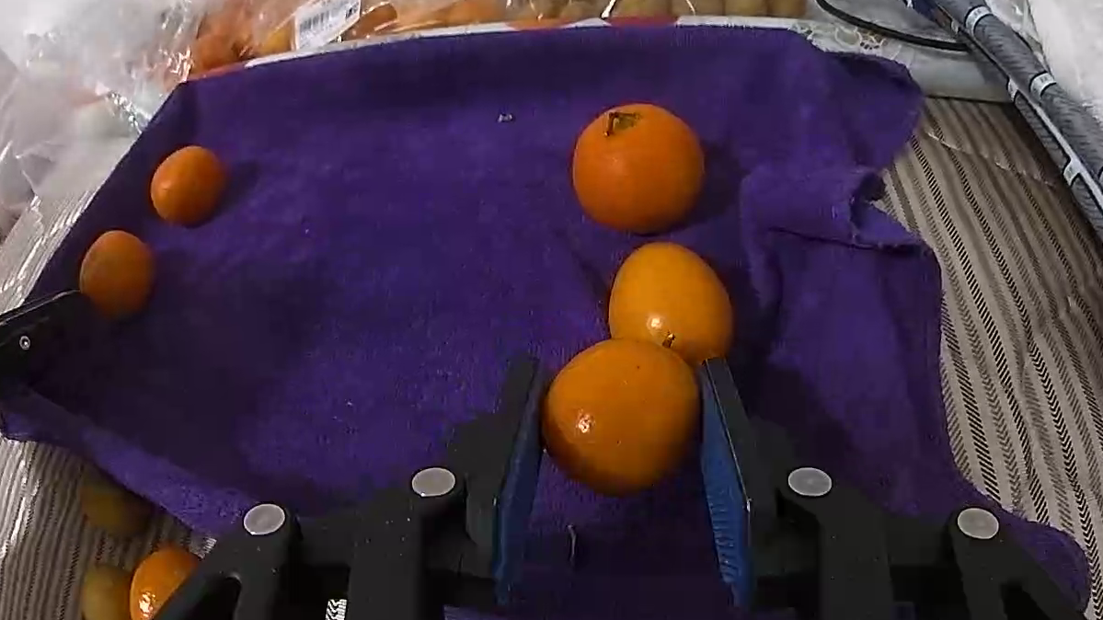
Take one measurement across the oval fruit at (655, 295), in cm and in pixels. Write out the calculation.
True span ≈ 3.3 cm
Endpoints: (613, 280), (734, 323)
Apparent span = √((734 − 613)² + (323 − 280)²) = 128 px
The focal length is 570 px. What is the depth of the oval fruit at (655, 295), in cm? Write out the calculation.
Distance = focal length × true span ÷ apparent span = 570 × 3.3 ÷ 128 = 14.7 cm
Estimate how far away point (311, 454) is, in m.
0.138
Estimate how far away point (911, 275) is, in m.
0.126
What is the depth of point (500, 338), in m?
0.162
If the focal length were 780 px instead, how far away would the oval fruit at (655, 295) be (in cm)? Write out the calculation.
Distance = focal length × true span ÷ apparent span = 780 × 3.3 ÷ 128 = 20.1 cm
